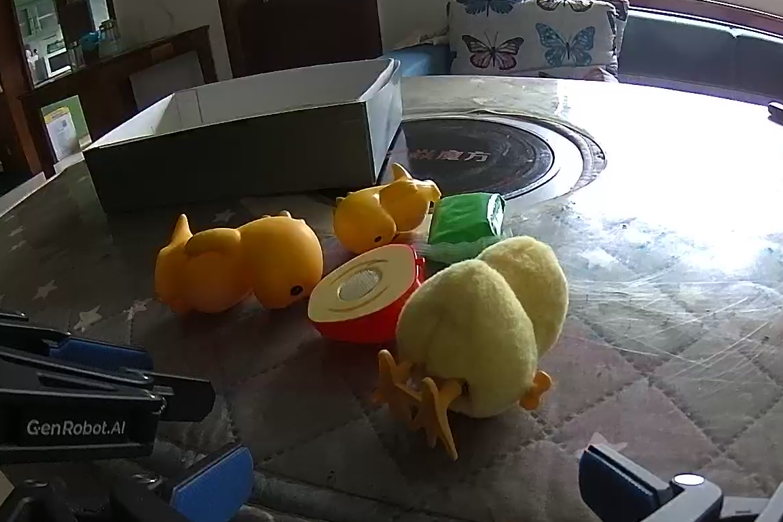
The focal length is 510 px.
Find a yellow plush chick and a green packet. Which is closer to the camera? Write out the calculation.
Yellow plush chick: pixel (484, 324), depth: about 15.4 cm
Green packet: pixel (467, 219), depth: about 26.0 cm
Comparison: 15.4 < 26.0
Closer to the camera: yellow plush chick
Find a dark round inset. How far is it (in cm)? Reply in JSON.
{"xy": [484, 155], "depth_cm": 41.9}
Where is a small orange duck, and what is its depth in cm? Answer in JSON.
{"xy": [379, 209], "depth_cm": 28.0}
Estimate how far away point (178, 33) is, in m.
2.17
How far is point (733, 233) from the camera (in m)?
0.28
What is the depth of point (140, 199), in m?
0.39
